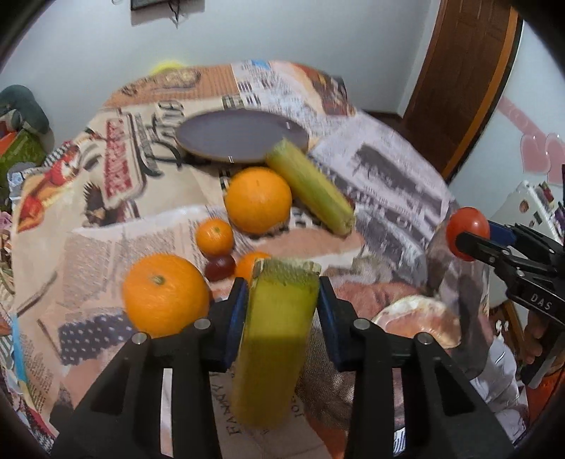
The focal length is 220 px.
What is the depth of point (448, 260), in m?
0.229
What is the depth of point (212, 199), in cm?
22.2
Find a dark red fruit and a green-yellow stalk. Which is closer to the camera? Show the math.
Dark red fruit: at (221, 267), depth ≈ 17.1 cm
Green-yellow stalk: at (279, 339), depth ≈ 9.2 cm
Comparison: 9.2 < 17.1
Answer: green-yellow stalk
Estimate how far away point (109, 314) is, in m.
0.130
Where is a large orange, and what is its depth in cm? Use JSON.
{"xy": [259, 201], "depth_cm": 18.5}
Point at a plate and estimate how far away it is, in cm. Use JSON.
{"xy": [226, 134], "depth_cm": 29.9}
